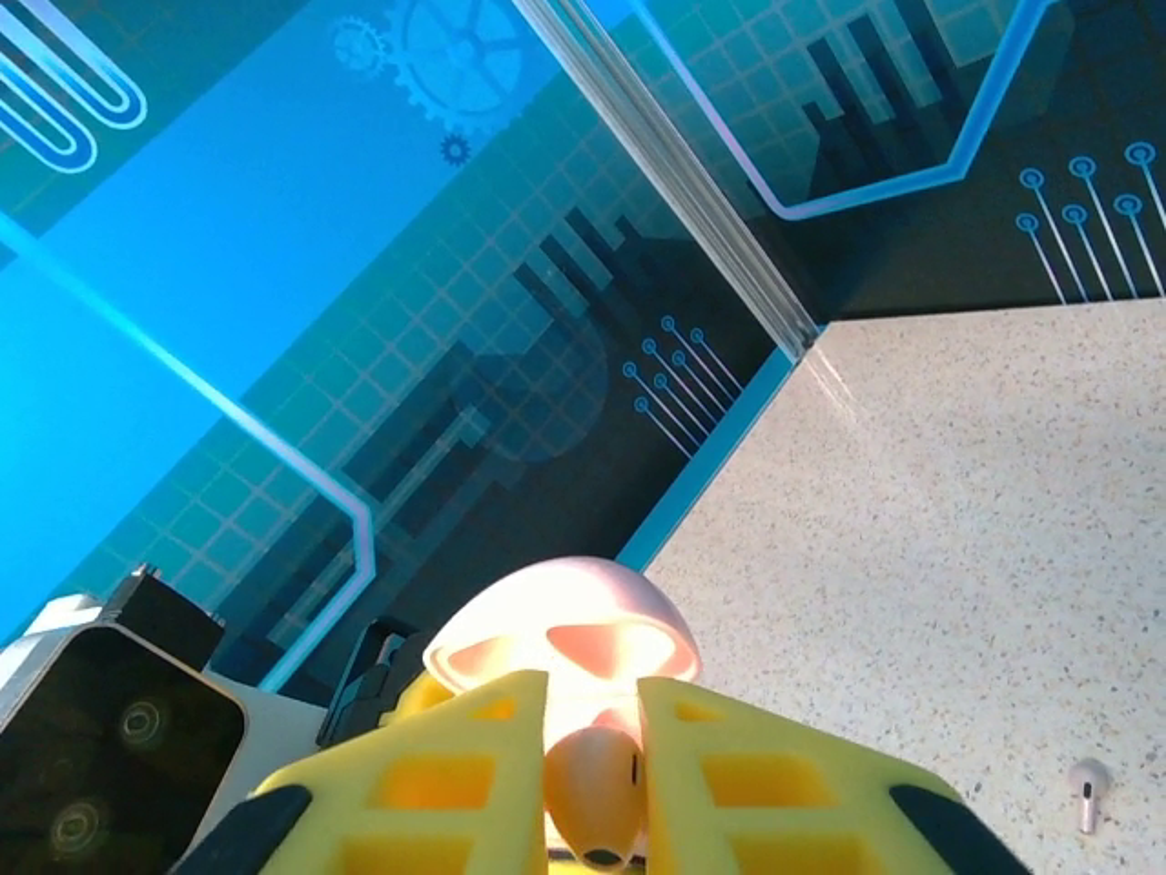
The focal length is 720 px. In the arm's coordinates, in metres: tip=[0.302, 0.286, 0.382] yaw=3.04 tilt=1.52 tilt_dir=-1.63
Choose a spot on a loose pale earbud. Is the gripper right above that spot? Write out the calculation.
Loose pale earbud: pixel (1086, 795)
Going straight down, the gripper lands at: (596, 709)
Offset right in the picture: about 0.031 m
Offset up in the picture: about 0.162 m (measured parallel to the ground, though from here the point appears below the landing spot)
Picture right, in the arm's axes = (cos(yaw), sin(yaw)) = (cos(3.04), sin(3.04)) = (-0.995, 0.101)
Picture up, in the arm's axes = (-sin(yaw), cos(yaw)) = (-0.101, -0.995)
Move = offset right * picture right + offset up * picture up = 0.031 * (-0.995, 0.101) + 0.162 * (-0.101, -0.995) = (-0.047, -0.158) m
Goal = tip + move = (0.302, 0.286) + (-0.047, -0.158) = (0.255, 0.128) m
Distance to move = sqrt((-0.047)^2 + (-0.158)^2) = 0.165 m
Lined up (within 0.02 m)? 0.165 >= 0.02, so no
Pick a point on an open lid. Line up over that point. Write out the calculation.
Open lid: pixel (565, 627)
Going straight down, the gripper lands at: (596, 709)
Offset right in the picture: about -0.004 m
Offset up in the picture: about 0.017 m
Picture right, in the arm's axes = (cos(yaw), sin(yaw)) = (cos(3.04), sin(3.04)) = (-0.995, 0.101)
Picture up, in the arm's axes = (-sin(yaw), cos(yaw)) = (-0.101, -0.995)
Move = offset right * picture right + offset up * picture up = -0.004 * (-0.995, 0.101) + 0.017 * (-0.101, -0.995) = (0.002, -0.017) m
Goal = tip + move = (0.302, 0.286) + (0.002, -0.017) = (0.304, 0.269) m
Distance to move = sqrt(0.002^2 + (-0.017)^2) = 0.017 m
Lined up already (within 0.02 m)? 0.017 < 0.02, so yes
